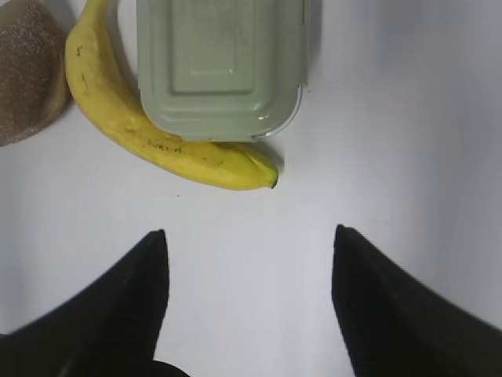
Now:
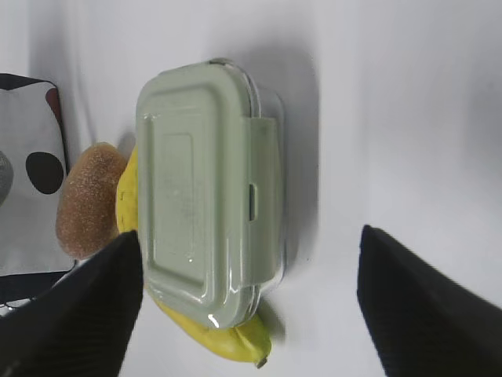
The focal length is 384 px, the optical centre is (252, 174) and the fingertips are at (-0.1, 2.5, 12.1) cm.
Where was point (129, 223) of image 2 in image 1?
[94, 80]
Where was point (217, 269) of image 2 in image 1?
[270, 73]
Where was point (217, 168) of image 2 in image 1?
out of view
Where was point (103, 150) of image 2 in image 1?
[37, 3]
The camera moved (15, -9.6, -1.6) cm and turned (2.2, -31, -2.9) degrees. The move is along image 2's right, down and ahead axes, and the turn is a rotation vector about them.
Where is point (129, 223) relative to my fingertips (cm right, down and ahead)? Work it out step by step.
Match in image 1: (94, 80)
Lens distortion: small
Without the rotation = (94, 80) rotated by (-2.2, 31, 2.9) degrees = (315, 99)
Parallax in x = 315 − 129 = 186 px
Pixels from centre = 315 − 252 = 63 px
Depth = (focal length × move right − pixels from centre × move ahead) ÷ parallax = (384 × 15 − 63 × (-1.6)) ÷ 186 = (5760 − (-100.8)) ÷ 186 = 5860.8 ÷ 186 = 31.5 cm
Right of the camera = (x − centre x) × depth ÷ focal length = (129 − 252) × 31.5 ÷ 384 = -10.1 cm
Down from the camera = (y − centre y) × depth ÷ focal length = (223 − 174) × 31.5 ÷ 384 = 4.0 cm
Offset = (right, down, depth) − fingertips = (-10.1, 4.0, 31.5) − (-0.1, 2.5, 12.1) = (-10.0, 1.5, 19.4) cm
Between the fingers? no
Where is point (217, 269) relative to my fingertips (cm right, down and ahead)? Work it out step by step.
Match in image 1: (270, 73)
Lens distortion: small
Without the rotation = (270, 73) rotated by (-2.2, 31, 2.9) degrees = (513, 77)
Parallax in x = 513 − 217 = 296 px
Pixels from centre = 513 − 252 = 261 px
Depth = (focal length × move right − pixels from centre × move ahead) ÷ parallax = (384 × 15 − 261 × (-1.6)) ÷ 296 = (5760 − (-417.6)) ÷ 296 = 6177.6 ÷ 296 = 20.9 cm
Right of the camera = (x − centre x) × depth ÷ focal length = (217 − 252) × 20.9 ÷ 384 = -1.9 cm
Down from the camera = (y − centre y) × depth ÷ focal length = (269 − 174) × 20.9 ÷ 384 = 5.2 cm
Offset = (right, down, depth) − fingertips = (-1.9, 5.2, 20.9) − (-0.1, 2.5, 12.1) = (-1.8, 2.7, 8.8) cm
Between the fingers? no
